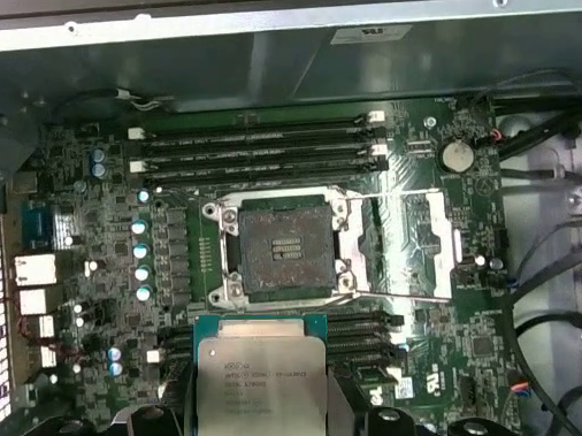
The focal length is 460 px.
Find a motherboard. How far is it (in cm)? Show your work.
Pixel: (354, 213)
Opposite edges: (17, 282), (505, 262)
Size in pixels = √((505 - 17)² + (282 - 262)²) = 488 px
Actual size ≈ 30.0 cm
Distance = focal length · actual size / size in pixels = 460 · 30.0 / 488 = 28.3 cm
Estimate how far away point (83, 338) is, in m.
0.29
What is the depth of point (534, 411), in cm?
30.1
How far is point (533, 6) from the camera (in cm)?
14.4
